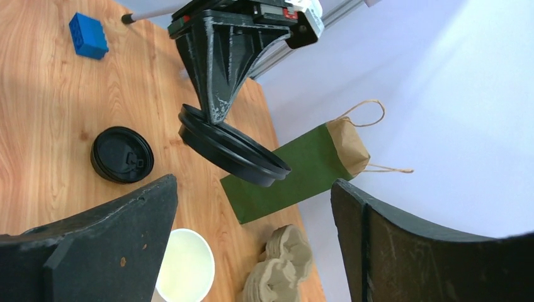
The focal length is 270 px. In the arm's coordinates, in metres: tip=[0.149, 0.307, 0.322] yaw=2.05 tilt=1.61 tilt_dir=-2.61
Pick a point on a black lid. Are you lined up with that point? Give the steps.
Black lid: pixel (121, 151)
Going straight down, the gripper lands at: (38, 289)
Offset right in the picture ≈ 0.004 m
Offset up in the picture ≈ 0.196 m
Picture right, in the arm's axes = (cos(yaw), sin(yaw)) = (cos(2.05), sin(2.05)) = (-0.461, 0.887)
Picture up, in the arm's axes = (-sin(yaw), cos(yaw)) = (-0.887, -0.461)
Move = offset right · picture right + offset up · picture up = 0.004 · (-0.461, 0.887) + 0.196 · (-0.887, -0.461) = (-0.176, -0.087) m
Target = tip + move = (0.149, 0.307) + (-0.176, -0.087) = (-0.027, 0.220) m
Length of the move = √((-0.176)² + (-0.087)²) = 0.196 m
Lined up (within 0.02 m)? 0.196 ≥ 0.02, so no
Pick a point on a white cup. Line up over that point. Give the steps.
White cup: pixel (186, 276)
Going straight down, the gripper lands at: (38, 289)
Offset right in the picture ≈ 0.109 m
Offset up in the picture ≈ 0.020 m
Picture right, in the arm's axes = (cos(yaw), sin(yaw)) = (cos(2.05), sin(2.05)) = (-0.461, 0.887)
Picture up, in the arm's axes = (-sin(yaw), cos(yaw)) = (-0.887, -0.461)
Move = offset right · picture right + offset up · picture up = 0.109 · (-0.461, 0.887) + 0.020 · (-0.887, -0.461) = (-0.068, 0.087) m
Target = tip + move = (0.149, 0.307) + (-0.068, 0.087) = (0.081, 0.394) m
Length of the move = √((-0.068)² + 0.087²) = 0.110 m
Lined up to begin with (within 0.02 m)? 0.110 ≥ 0.02, so no
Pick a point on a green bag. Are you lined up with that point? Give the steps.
Green bag: pixel (325, 155)
Going straight down, the gripper lands at: (38, 289)
Offset right in the picture ≈ 0.248 m
Offset up in the picture ≈ 0.231 m
Picture right, in the arm's axes = (cos(yaw), sin(yaw)) = (cos(2.05), sin(2.05)) = (-0.461, 0.887)
Picture up, in the arm's axes = (-sin(yaw), cos(yaw)) = (-0.887, -0.461)
Move = offset right · picture right + offset up · picture up = 0.248 · (-0.461, 0.887) + 0.231 · (-0.887, -0.461) = (-0.319, 0.113) m
Target = tip + move = (0.149, 0.307) + (-0.319, 0.113) = (-0.170, 0.420) m
Length of the move = √((-0.319)² + 0.113²) = 0.338 m
Lined up (within 0.02 m)? 0.338 ≥ 0.02, so no
